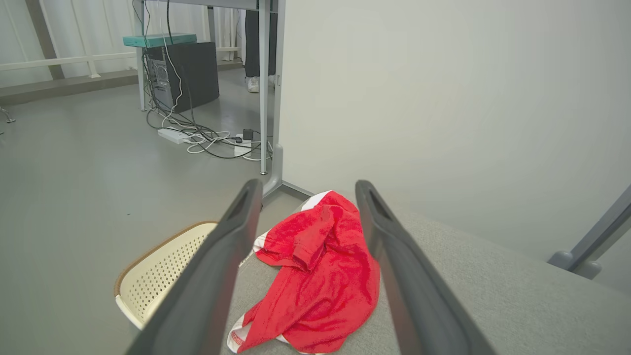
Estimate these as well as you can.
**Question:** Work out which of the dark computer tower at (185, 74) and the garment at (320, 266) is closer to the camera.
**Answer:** garment

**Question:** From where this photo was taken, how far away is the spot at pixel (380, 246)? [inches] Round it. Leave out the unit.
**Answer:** 3

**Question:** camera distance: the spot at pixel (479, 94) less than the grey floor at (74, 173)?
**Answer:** yes

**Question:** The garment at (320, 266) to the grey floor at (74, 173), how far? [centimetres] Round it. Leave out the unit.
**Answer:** 146

